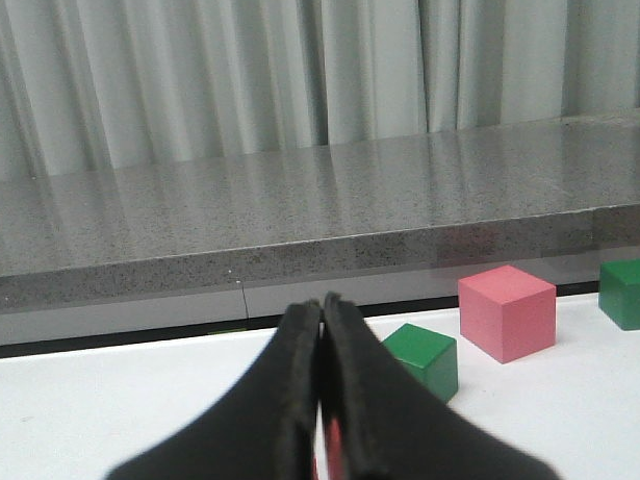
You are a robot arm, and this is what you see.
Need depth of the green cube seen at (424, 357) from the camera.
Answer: Estimated at 39.6 centimetres.
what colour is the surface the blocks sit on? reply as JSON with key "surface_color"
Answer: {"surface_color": "white"}
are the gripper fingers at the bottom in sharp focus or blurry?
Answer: blurry
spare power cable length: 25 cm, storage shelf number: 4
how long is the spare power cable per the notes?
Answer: 25 cm
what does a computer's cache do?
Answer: It keeps frequently used data close at hand so it can be accessed faster.
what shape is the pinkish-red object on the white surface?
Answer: a cube
